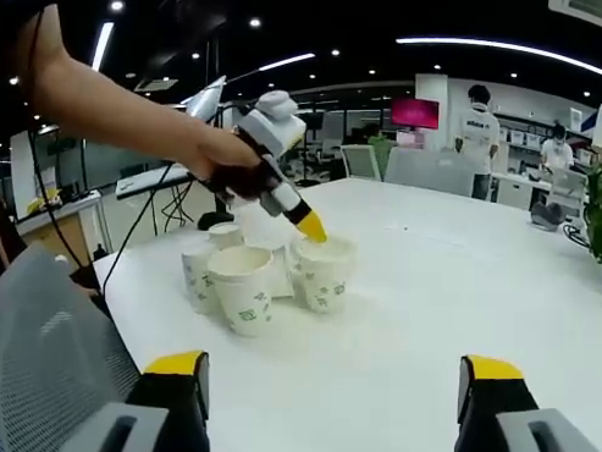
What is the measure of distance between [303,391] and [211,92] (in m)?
0.732

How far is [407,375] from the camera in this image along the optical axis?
0.696 feet

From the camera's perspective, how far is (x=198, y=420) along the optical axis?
62mm

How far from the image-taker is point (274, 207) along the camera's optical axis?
0.308 m

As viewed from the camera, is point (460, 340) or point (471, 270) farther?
point (471, 270)

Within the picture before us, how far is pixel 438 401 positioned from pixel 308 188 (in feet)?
3.165

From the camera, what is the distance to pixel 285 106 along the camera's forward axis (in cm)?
28.8

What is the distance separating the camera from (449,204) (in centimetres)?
84.9

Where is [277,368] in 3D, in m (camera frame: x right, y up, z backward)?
(-0.027, -0.146, -0.238)

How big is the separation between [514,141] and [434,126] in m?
2.171

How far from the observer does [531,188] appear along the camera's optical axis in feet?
5.918

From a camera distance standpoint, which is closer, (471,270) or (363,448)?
(363,448)

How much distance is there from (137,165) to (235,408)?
5956mm

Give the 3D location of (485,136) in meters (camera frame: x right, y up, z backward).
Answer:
(1.597, 0.822, -1.756)

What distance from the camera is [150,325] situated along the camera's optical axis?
0.295 m

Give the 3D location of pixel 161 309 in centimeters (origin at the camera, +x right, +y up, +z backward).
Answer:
(-20.9, -12.0, -32.9)

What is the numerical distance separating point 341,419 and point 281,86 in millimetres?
5892

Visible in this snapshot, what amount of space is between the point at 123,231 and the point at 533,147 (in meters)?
6.431

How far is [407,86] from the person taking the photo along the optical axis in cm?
433.3

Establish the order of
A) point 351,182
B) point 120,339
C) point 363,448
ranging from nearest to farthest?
point 363,448 < point 120,339 < point 351,182

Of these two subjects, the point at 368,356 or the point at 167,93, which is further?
the point at 167,93

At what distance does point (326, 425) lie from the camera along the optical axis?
0.170 m

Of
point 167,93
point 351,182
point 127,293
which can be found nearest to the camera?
point 127,293
